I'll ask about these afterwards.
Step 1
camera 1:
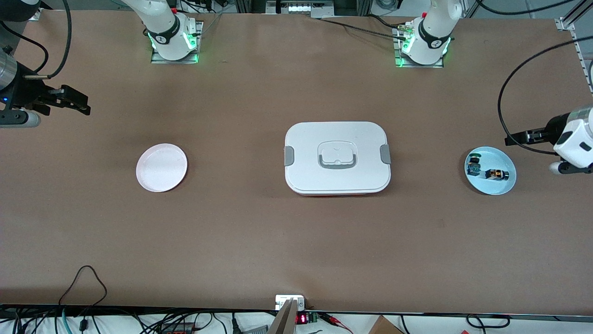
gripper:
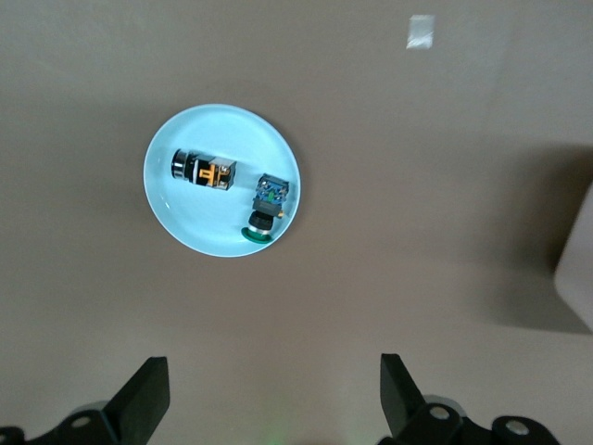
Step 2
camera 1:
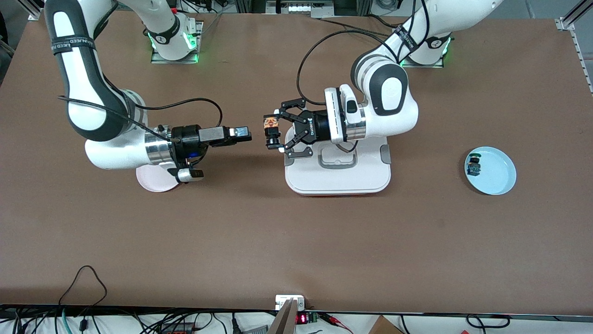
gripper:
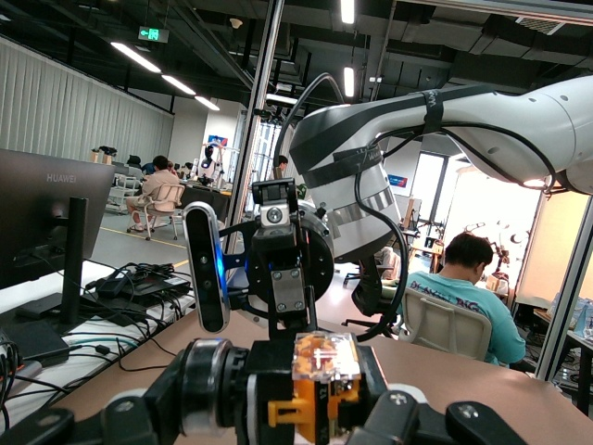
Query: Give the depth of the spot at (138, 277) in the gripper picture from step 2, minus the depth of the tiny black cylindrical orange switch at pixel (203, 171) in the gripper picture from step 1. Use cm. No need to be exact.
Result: 84 centimetres
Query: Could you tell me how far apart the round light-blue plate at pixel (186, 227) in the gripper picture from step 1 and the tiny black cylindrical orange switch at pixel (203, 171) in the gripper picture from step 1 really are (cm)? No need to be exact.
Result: 9 centimetres
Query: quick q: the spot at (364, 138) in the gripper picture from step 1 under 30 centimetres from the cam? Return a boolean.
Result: false
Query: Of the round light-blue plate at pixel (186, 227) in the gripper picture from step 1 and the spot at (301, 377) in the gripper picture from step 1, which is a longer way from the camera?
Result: the spot at (301, 377) in the gripper picture from step 1
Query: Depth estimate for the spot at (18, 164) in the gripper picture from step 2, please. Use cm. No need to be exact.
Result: 78 centimetres
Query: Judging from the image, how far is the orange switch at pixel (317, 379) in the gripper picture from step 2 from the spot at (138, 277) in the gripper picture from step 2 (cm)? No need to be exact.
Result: 126 centimetres
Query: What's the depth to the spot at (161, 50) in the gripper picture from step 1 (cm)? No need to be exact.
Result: 39 centimetres
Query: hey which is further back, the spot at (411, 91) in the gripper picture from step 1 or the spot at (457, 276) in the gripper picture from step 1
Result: the spot at (457, 276) in the gripper picture from step 1
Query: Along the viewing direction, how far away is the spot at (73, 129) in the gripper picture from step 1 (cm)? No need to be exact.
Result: 42 centimetres
